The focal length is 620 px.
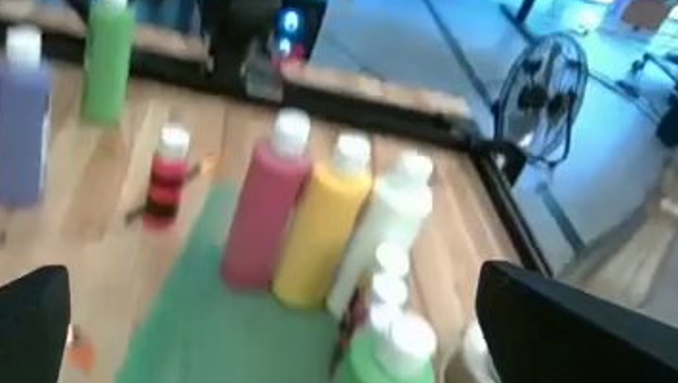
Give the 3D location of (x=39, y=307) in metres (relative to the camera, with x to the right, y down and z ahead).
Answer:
(-0.044, 0.017, 0.084)

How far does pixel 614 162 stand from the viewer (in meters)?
3.37

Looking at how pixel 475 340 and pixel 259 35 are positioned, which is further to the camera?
pixel 259 35

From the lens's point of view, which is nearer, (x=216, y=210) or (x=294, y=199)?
(x=294, y=199)

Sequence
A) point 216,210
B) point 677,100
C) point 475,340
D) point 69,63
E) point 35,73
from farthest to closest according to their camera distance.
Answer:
point 677,100 → point 69,63 → point 216,210 → point 475,340 → point 35,73

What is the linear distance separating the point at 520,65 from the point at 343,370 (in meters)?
2.63

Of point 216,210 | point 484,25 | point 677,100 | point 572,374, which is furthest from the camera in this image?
point 484,25

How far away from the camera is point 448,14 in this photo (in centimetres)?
468.4

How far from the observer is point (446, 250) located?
71.0 cm

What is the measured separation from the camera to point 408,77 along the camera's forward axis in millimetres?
3421

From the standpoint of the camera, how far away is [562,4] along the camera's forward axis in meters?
5.44

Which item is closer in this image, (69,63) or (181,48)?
(69,63)

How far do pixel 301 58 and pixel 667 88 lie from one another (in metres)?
2.83

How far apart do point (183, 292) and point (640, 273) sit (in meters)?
0.35

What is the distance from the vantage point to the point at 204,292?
535 millimetres

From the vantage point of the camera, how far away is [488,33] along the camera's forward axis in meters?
4.54

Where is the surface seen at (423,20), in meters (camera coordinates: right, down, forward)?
(0.555, -1.173, 4.371)

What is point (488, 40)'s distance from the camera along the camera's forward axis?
440.9 cm

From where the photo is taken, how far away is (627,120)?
3.96 m

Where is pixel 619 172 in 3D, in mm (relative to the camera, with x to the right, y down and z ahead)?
(1354, -95, 3303)

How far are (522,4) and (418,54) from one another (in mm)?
1776

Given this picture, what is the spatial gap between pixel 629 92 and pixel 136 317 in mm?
4334

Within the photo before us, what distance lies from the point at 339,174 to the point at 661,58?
4604 mm
